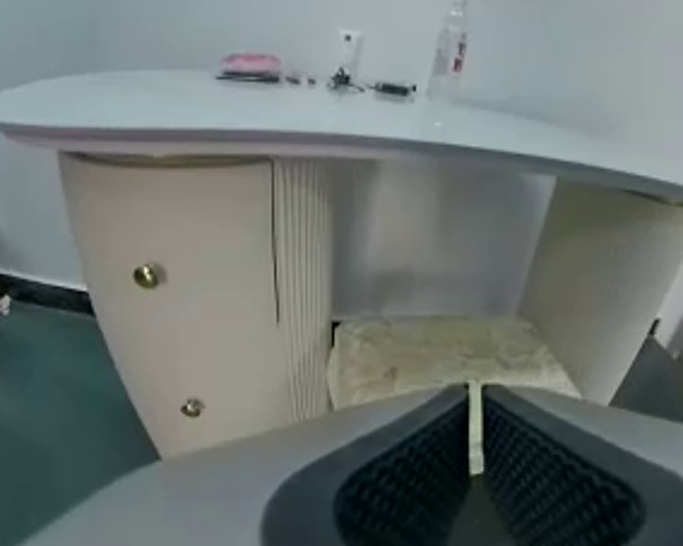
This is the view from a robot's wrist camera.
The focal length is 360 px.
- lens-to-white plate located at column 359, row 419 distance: Not in this picture
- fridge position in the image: No fridge in this image
